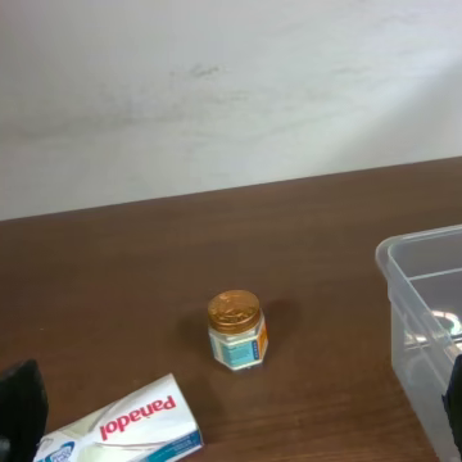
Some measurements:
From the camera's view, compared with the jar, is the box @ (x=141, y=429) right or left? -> left
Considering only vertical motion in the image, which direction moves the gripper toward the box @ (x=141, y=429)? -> down
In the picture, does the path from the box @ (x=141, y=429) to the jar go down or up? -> up
